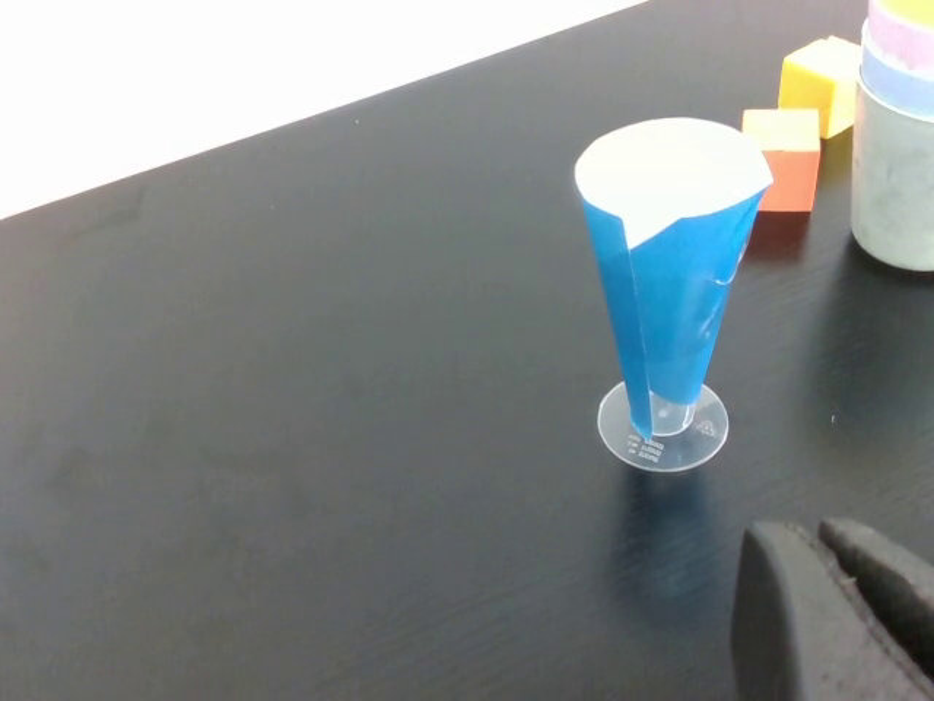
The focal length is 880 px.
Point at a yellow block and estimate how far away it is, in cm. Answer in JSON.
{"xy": [822, 72], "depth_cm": 47.0}
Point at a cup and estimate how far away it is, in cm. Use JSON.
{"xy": [673, 189], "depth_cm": 27.7}
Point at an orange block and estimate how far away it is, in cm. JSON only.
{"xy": [785, 135], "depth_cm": 44.0}
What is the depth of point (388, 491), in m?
0.38
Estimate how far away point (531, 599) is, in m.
0.33
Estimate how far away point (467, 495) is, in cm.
37.1
